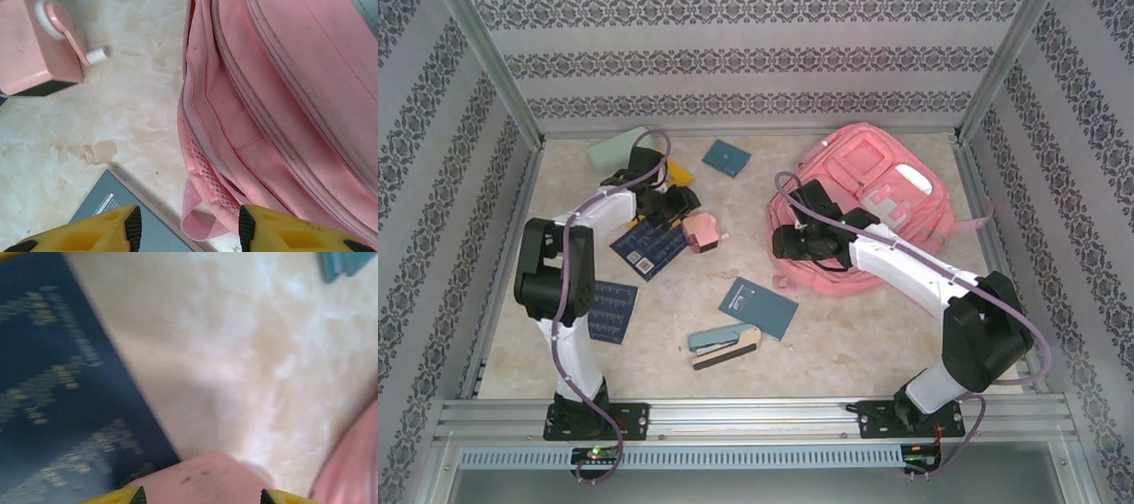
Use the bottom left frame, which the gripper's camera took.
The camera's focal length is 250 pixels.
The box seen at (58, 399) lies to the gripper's left.
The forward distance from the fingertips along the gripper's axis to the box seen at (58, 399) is 0.9 inches.
